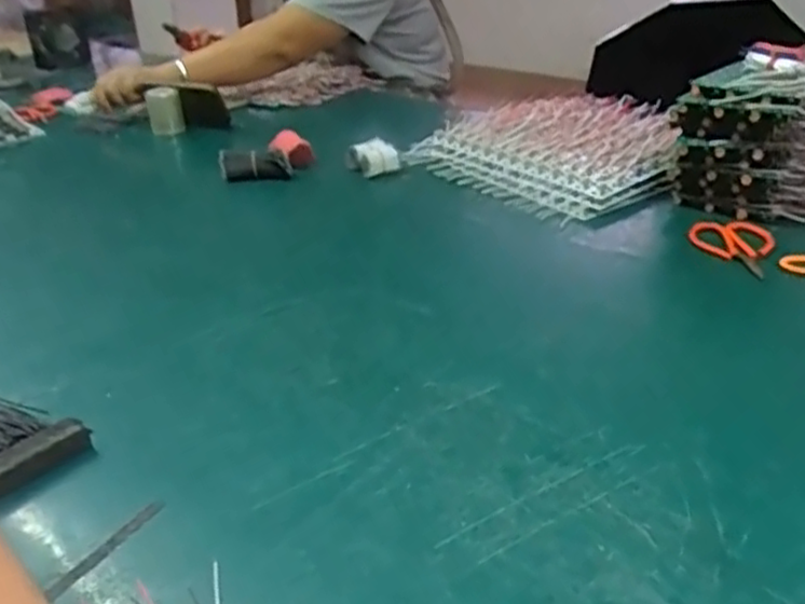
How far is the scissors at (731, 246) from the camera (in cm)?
75.1
